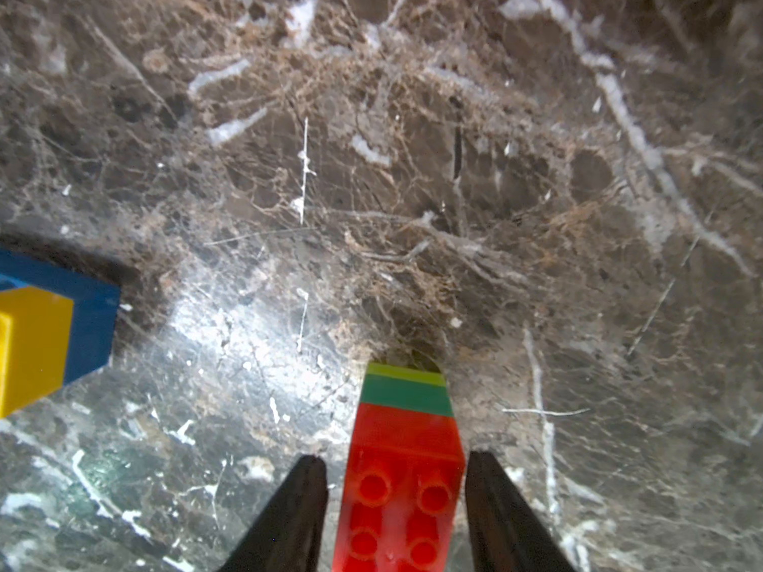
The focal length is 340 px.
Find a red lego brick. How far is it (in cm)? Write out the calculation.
Location: (405, 461)
Edge pixels: (343, 491), (454, 510)
Apparent size = √((454 - 343)² + (510 - 491)²) = 113 px
Real size ≈ 3.0 cm
Distance = focal length × real size / apparent size = 340 × 3.0 / 113 = 9.0 cm
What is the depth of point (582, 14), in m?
0.116
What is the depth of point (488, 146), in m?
0.123
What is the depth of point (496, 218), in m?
0.127
